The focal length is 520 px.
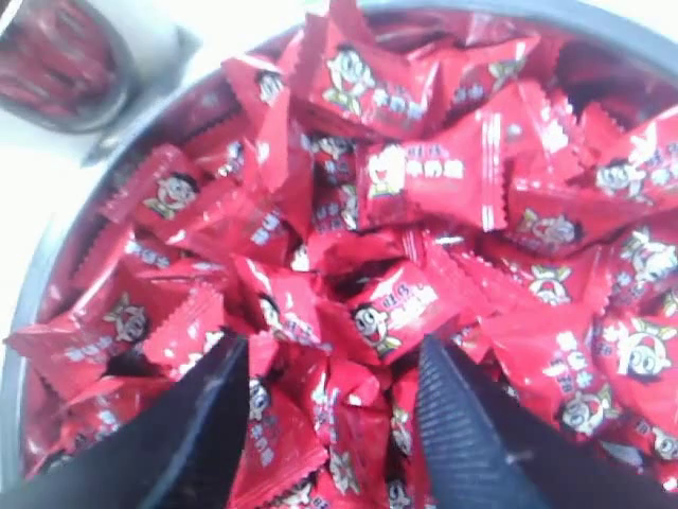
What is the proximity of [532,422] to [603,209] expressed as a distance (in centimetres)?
6.6

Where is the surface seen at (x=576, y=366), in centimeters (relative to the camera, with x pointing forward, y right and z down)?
(13.1, 6.0, 3.4)

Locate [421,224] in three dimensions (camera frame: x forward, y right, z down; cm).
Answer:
(14.7, 2.4, -0.2)

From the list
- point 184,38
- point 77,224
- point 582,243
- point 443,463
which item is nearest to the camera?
point 443,463

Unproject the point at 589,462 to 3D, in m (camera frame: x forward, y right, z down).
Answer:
(0.069, 0.033, 0.030)

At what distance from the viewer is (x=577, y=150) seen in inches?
5.48

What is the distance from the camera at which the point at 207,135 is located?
0.166m

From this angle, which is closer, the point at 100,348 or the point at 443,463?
the point at 443,463

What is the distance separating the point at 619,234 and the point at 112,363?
151 mm

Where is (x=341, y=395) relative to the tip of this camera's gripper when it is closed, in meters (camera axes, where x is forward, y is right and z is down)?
(0.030, 0.002, 0.015)

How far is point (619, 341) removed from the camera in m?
0.139

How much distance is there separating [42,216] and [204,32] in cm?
9.4

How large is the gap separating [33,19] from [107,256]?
6.8cm

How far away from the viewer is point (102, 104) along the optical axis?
15.5 centimetres

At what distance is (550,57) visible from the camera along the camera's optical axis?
14.0 cm

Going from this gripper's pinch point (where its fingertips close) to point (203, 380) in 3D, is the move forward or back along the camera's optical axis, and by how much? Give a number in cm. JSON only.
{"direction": "back", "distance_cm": 2.7}

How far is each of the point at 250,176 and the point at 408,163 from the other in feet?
0.158

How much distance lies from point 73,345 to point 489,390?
0.391ft

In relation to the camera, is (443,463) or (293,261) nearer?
(443,463)

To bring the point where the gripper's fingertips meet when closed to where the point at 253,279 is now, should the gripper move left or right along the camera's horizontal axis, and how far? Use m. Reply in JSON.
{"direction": "left", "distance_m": 0.023}

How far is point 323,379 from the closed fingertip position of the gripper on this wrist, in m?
0.039

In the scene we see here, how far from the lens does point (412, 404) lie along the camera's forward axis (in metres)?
0.143

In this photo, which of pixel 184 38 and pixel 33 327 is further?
pixel 184 38

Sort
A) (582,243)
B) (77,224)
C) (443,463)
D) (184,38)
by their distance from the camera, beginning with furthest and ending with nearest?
(184,38) → (77,224) → (582,243) → (443,463)

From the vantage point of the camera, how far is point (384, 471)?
0.475ft

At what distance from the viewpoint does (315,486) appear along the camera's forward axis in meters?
0.148

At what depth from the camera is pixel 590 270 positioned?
0.471 feet
